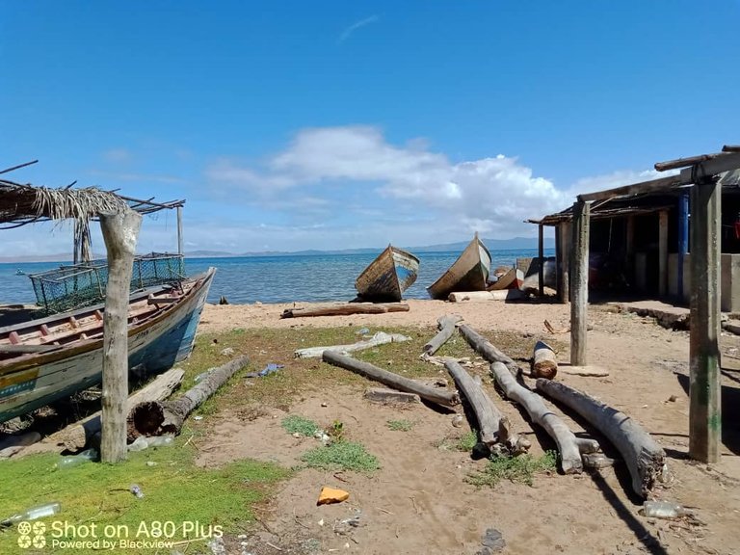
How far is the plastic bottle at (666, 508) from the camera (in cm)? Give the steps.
Edge pixels: (642, 508), (684, 511)
True size: about 32.0 cm
Apparent size = sqrt((684 - 642)^2 + (511 - 508)^2) = 42 px
Focal length: about 480 px
Depth = focal length * true size / apparent size = 480 * 32.0 / 42 = 365.7 cm
